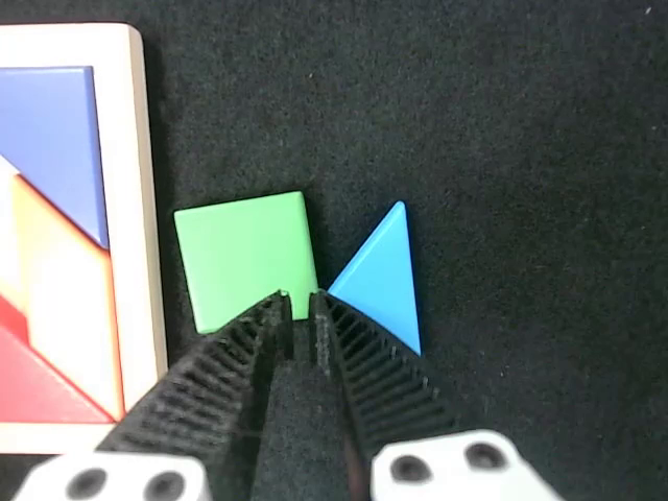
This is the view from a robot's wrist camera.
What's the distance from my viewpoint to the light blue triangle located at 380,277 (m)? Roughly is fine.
Depth: 0.14 metres.
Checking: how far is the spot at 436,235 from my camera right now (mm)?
The depth is 141 millimetres.
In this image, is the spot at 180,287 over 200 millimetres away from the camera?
No
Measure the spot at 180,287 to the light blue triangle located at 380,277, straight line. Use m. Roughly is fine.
Around 0.06 metres, point to point.
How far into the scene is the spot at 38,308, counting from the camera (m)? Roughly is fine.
Looks like 0.14 metres.
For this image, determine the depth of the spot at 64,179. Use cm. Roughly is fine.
Its depth is about 13 centimetres.
